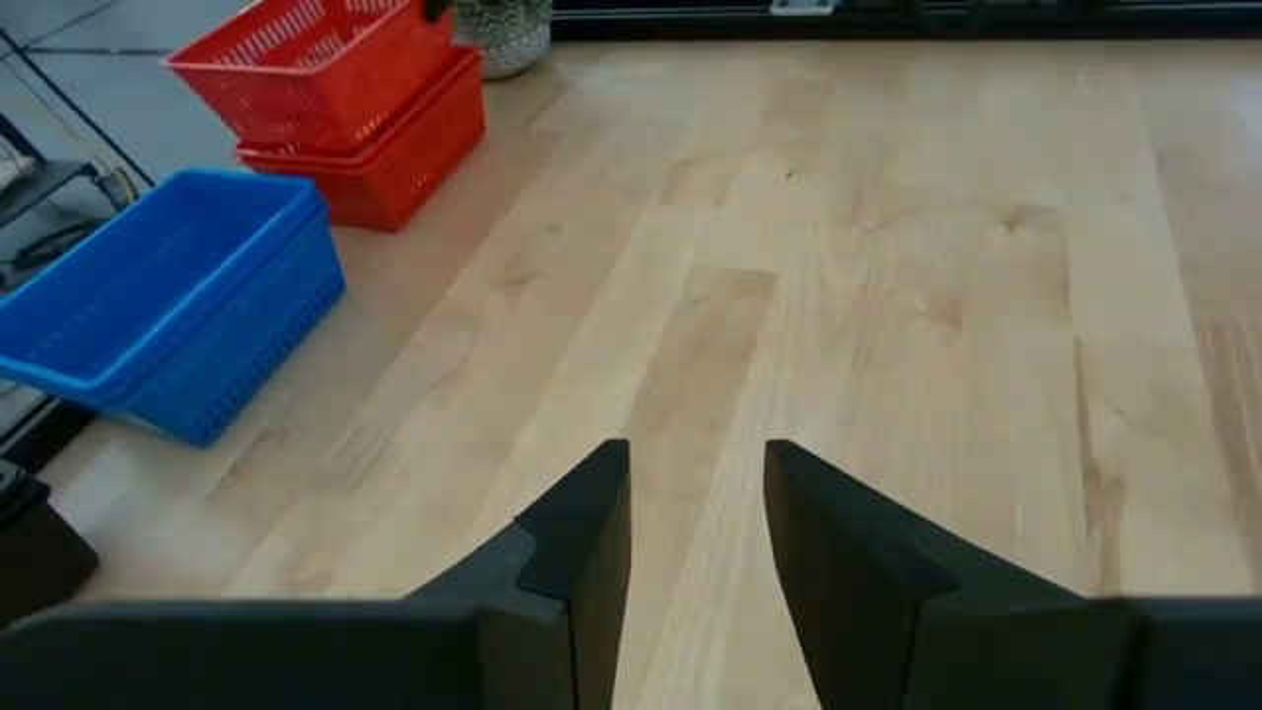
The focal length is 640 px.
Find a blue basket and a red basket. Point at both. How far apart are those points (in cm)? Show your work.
Blue basket: pixel (129, 308), depth ≈ 37.1 cm
Red basket: pixel (312, 97), depth ≈ 36.3 cm
Offset across the image ≈ 16.4 cm
Depth offset = 37.1 - 36.3 = 0.8 cm
Total distance = sqrt(offset across the image^2 + depth offset^2) = sqrt(16.4^2 + 0.8^2) = 16.4 cm
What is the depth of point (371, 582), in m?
0.27
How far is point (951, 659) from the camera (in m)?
0.05
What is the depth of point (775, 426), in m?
0.29
